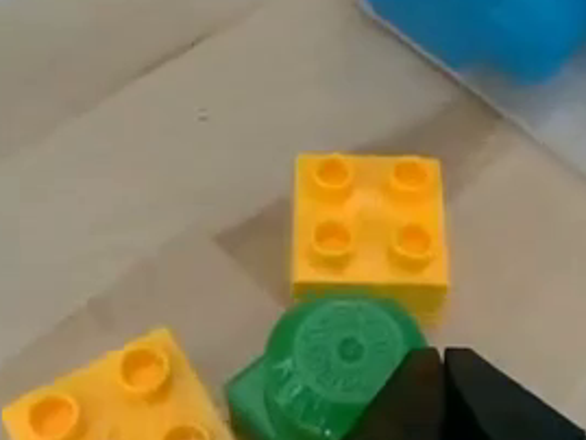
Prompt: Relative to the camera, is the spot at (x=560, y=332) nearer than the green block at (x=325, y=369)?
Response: No.

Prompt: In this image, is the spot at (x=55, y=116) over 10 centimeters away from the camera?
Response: Yes.

